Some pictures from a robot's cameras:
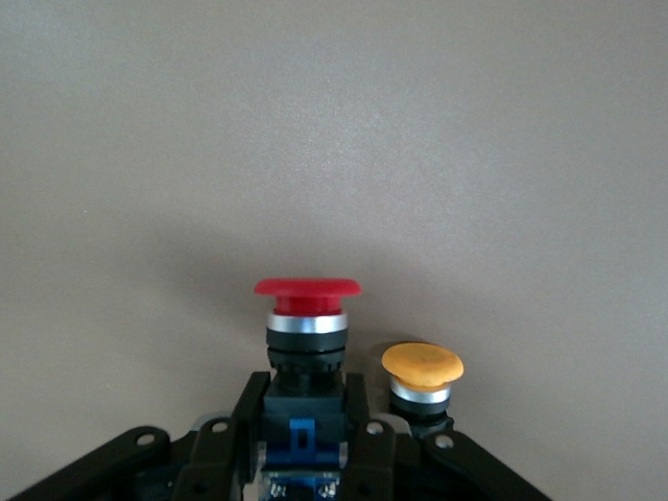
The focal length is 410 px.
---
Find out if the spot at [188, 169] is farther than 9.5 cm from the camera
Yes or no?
Yes.
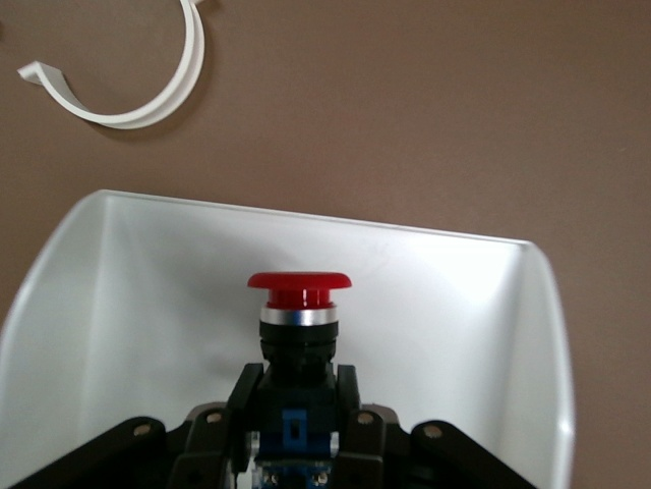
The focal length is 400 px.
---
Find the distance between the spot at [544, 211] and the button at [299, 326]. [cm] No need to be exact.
30 cm.
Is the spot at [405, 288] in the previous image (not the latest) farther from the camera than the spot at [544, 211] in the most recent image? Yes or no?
No.
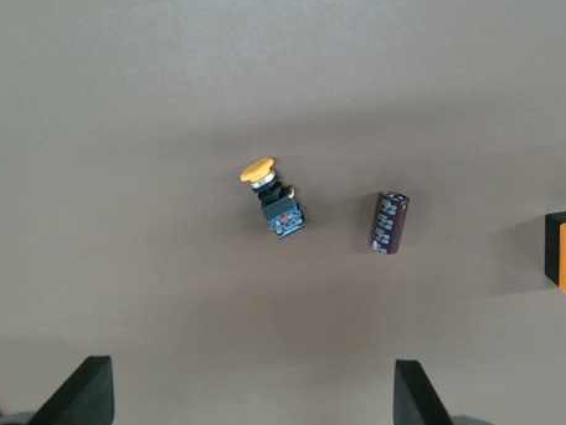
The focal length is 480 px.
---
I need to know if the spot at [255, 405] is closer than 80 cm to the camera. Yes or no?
Yes.
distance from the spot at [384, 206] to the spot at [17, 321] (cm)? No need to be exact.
45 cm.
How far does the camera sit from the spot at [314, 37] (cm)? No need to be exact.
47 cm.
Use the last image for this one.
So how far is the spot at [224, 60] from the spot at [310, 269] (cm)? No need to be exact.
25 cm.
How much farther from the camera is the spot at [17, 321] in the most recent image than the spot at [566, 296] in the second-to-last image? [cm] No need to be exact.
22 cm.
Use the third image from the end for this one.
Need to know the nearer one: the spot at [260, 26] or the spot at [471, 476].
The spot at [471, 476].
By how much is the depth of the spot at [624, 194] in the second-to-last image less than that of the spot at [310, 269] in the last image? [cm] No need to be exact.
20 cm.
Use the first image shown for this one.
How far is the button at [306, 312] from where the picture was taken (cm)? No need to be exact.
14 cm.
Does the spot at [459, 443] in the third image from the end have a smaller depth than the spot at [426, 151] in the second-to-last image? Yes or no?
Yes.
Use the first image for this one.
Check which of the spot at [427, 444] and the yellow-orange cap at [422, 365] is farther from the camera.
The yellow-orange cap at [422, 365].
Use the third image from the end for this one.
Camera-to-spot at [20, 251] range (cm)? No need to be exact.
22 cm.
